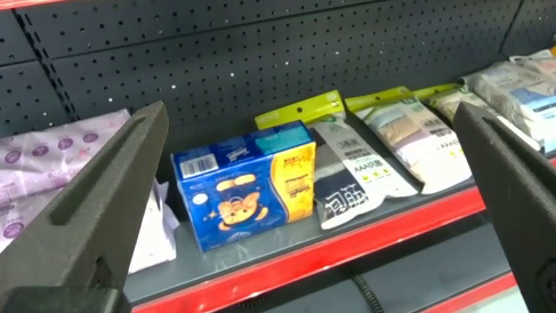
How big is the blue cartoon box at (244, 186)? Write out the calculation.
Actual size ≈ 15.6 cm
Opposite edges: (185, 203), (313, 168)
Size in the image = √((313 - 185)² + (203 - 168)²) = 133 px
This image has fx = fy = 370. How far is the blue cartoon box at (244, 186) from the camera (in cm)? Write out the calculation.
Distance from the camera = focal length × actual size / size in the image = 370 × 15.6 / 133 = 43.4 cm
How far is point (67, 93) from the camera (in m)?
0.529
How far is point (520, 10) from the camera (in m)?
0.752
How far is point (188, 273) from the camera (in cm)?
46.7
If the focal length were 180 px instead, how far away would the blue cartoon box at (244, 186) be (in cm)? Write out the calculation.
Distance from the camera = focal length × actual size / size in the image = 180 × 15.6 / 133 = 21.1 cm
